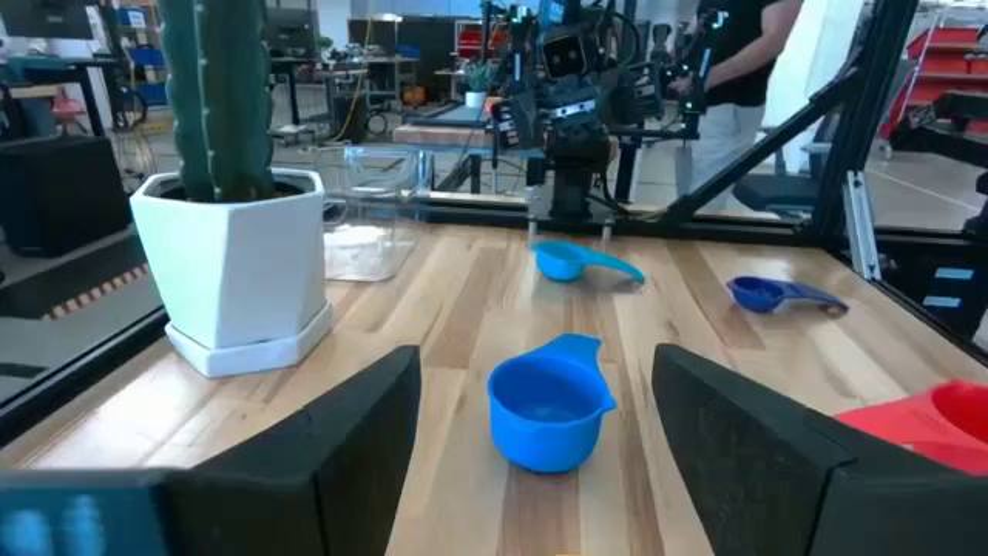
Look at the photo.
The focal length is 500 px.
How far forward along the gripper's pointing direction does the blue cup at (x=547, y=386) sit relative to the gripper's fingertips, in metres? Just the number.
0.212
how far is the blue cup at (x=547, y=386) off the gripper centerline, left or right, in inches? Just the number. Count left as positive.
-1.0
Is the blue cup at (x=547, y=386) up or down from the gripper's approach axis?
down
